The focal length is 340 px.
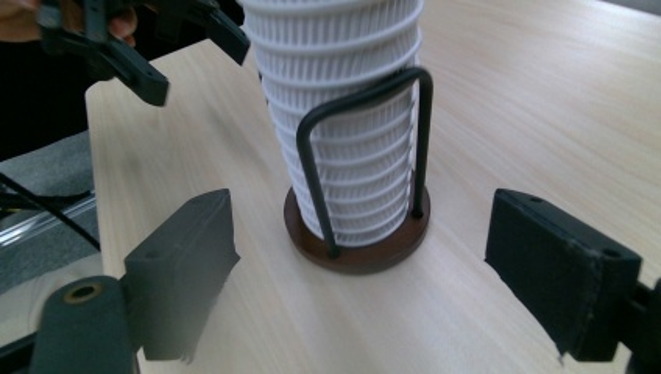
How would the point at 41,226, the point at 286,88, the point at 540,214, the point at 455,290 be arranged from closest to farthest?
1. the point at 540,214
2. the point at 286,88
3. the point at 455,290
4. the point at 41,226

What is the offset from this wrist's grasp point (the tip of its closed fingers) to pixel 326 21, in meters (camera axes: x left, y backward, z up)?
(0.010, -0.005, 0.064)

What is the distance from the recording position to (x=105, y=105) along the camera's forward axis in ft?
1.37

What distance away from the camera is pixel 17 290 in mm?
333

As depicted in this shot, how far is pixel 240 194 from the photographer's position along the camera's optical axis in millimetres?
287

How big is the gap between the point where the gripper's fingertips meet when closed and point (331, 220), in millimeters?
95

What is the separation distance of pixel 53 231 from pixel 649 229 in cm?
154.1

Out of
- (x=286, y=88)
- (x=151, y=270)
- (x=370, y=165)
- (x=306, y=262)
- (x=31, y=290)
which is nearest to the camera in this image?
(x=151, y=270)

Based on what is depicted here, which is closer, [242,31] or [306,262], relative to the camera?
[306,262]

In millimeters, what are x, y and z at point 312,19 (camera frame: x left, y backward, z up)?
(6, -118, 58)

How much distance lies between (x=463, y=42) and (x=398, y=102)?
0.30 m

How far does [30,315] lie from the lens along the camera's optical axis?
30.3 cm

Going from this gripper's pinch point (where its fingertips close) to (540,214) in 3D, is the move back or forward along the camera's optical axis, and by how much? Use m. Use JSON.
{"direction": "back", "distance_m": 0.032}

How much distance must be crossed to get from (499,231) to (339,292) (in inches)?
5.67

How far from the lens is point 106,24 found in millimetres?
210

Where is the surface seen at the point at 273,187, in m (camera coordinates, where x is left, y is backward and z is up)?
(0.047, -0.286, -0.001)

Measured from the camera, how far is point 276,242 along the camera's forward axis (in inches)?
9.84

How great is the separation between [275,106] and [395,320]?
141 mm

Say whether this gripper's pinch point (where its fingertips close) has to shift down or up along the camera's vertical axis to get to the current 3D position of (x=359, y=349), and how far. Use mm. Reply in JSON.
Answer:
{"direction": "down", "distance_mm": 88}

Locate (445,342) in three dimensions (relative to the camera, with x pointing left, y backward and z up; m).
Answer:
(-0.065, -0.191, -0.088)

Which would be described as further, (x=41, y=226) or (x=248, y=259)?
(x=41, y=226)

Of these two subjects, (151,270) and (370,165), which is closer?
(151,270)

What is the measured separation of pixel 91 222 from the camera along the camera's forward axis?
46.93 inches

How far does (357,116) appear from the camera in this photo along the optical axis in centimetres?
14.8

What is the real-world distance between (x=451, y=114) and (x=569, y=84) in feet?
0.39

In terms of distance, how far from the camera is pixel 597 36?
1.184ft

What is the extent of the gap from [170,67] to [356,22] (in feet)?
1.37
